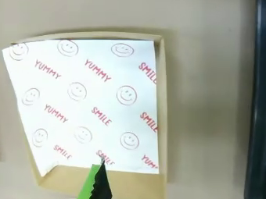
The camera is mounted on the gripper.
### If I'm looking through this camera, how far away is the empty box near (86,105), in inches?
10.0in

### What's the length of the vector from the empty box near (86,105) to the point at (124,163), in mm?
65mm

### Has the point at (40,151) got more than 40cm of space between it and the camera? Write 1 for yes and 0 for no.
0

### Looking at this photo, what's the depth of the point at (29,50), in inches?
8.8in

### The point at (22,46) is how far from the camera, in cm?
22.1cm

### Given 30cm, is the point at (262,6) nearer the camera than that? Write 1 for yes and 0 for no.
1

